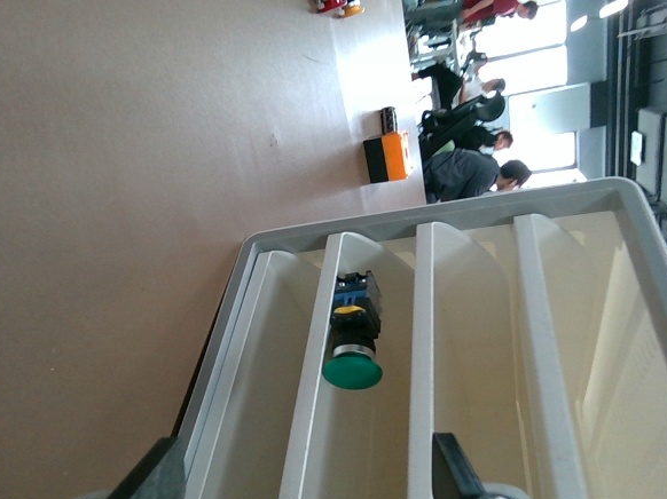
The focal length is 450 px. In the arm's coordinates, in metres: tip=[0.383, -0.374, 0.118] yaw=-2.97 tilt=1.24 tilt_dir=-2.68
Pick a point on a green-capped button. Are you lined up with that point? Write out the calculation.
Green-capped button: pixel (352, 369)
Going straight down, the gripper lands at: (63, 433)
Offset right in the image ~ 0.118 m
Offset up in the image ~ 0.026 m
Image right, in the arm's axes = (cos(yaw), sin(yaw)) = (cos(-2.97), sin(-2.97)) = (-0.985, -0.171)
Image up, in the arm's axes = (-sin(yaw), cos(yaw)) = (0.171, -0.985)
Move = offset right * image right + offset up * image up = 0.118 * (-0.985, -0.171) + 0.026 * (0.171, -0.985) = (-0.112, -0.046) m
New position = tip + move = (0.383, -0.374) + (-0.112, -0.046) = (0.271, -0.420) m
Length of the move = sqrt((-0.112)**2 + (-0.046)**2) = 0.121 m
Lined up (within 0.02 m)? 0.121 >= 0.02, so no
